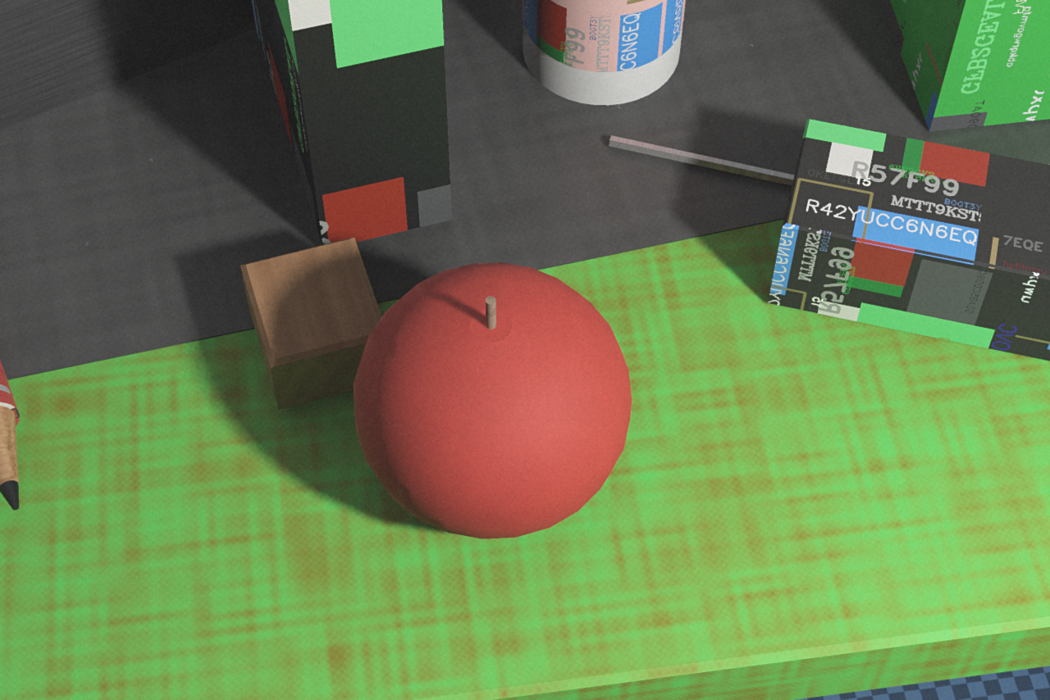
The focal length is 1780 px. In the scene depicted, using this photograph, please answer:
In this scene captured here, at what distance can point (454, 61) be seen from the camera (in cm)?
57.8

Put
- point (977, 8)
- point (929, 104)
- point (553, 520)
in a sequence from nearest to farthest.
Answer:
point (553, 520) → point (977, 8) → point (929, 104)

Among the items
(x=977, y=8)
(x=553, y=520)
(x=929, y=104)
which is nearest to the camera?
(x=553, y=520)

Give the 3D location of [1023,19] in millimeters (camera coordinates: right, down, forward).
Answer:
(147, -98, 524)

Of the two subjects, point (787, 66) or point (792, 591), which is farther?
point (787, 66)

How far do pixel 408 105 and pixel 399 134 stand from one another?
0.037 ft

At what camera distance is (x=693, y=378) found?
0.507m

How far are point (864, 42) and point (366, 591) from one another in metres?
0.254

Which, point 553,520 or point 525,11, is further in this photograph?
point 525,11

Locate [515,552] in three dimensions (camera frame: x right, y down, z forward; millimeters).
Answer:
(-3, 54, 474)

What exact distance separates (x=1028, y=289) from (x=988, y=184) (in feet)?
0.110

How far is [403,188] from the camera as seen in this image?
1.706 feet

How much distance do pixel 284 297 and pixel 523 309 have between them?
0.281 ft

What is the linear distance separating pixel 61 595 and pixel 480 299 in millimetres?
137

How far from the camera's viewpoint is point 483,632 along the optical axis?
460 mm

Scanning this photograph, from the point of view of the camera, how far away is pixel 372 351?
0.447 meters

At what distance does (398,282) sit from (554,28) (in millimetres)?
94

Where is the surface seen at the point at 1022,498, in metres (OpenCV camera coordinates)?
(0.136, 0.041, 0.484)

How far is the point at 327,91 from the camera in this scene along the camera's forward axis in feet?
1.572

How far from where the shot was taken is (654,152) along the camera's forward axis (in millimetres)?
552

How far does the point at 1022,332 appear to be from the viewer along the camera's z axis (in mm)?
502

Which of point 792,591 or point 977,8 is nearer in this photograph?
point 792,591

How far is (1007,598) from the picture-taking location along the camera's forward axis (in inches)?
18.36
